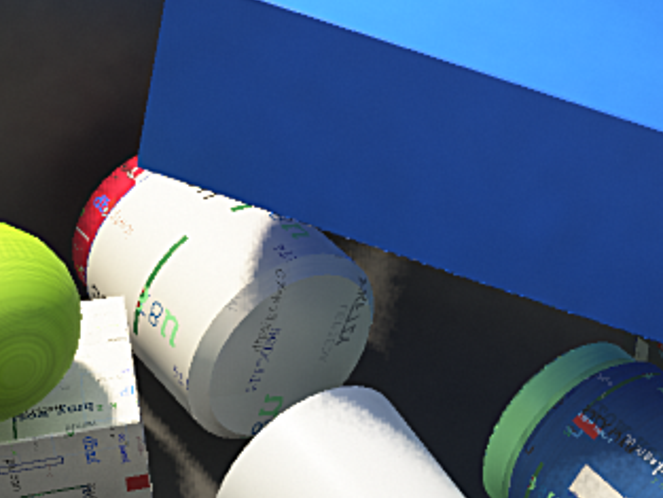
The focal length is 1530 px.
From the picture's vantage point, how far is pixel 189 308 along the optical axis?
0.600 m

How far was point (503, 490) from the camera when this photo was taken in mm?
567

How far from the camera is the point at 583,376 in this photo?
0.557 meters

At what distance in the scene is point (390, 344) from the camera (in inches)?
27.06

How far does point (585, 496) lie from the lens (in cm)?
52.8

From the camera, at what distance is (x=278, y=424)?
54.4 centimetres
